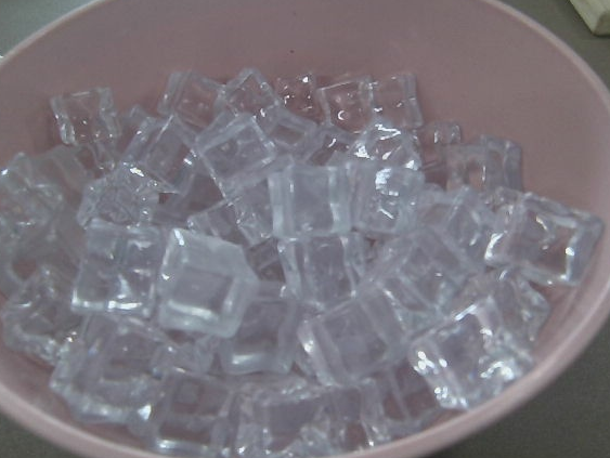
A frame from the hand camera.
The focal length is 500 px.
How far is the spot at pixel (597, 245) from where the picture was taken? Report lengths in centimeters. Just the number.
12.9
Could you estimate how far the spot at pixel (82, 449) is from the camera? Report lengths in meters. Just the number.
0.092
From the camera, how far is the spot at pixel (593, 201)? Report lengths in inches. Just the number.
5.6
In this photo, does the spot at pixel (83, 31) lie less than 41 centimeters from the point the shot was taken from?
yes
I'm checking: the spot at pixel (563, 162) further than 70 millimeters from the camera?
yes
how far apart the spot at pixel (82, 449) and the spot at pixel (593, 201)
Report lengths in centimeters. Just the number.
14.0
